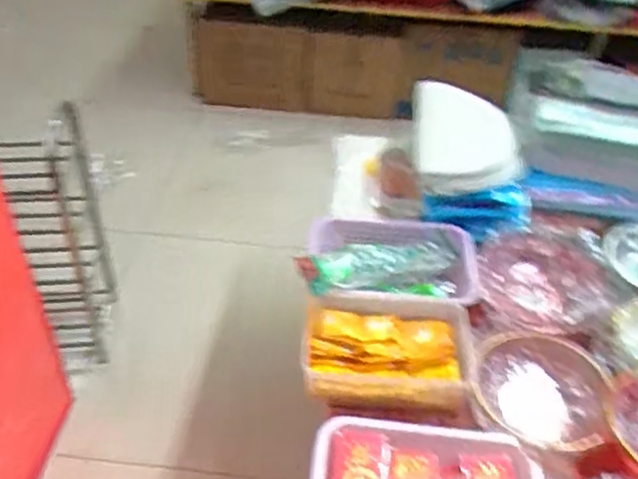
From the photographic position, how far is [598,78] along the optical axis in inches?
58.79

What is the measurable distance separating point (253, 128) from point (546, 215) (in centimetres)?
145.6

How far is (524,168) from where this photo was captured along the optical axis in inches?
55.15

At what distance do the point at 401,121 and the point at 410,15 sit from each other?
0.434 metres

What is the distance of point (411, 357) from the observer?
1.114 m

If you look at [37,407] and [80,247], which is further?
[80,247]

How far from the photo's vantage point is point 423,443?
97.9 centimetres

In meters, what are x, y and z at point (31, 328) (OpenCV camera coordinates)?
(-0.698, 0.217, 1.631)

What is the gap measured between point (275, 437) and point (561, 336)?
28.09 inches

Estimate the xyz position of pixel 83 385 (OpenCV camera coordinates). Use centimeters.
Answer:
(-64.5, 40.1, 183.7)

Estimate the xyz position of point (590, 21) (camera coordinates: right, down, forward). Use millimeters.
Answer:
(1058, -847, 2593)

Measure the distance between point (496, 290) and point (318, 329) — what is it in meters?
0.324

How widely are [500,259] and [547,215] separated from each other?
159mm

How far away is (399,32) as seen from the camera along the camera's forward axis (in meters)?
2.787

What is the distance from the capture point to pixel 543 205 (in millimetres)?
1392

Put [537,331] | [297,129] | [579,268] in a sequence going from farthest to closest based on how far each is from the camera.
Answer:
1. [297,129]
2. [579,268]
3. [537,331]

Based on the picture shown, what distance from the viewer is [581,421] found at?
3.356ft

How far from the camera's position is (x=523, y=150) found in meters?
1.424

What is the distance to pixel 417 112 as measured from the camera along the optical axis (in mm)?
1482

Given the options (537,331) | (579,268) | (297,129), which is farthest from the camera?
(297,129)

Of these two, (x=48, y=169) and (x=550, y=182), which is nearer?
(x=550, y=182)

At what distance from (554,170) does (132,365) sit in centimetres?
123.8
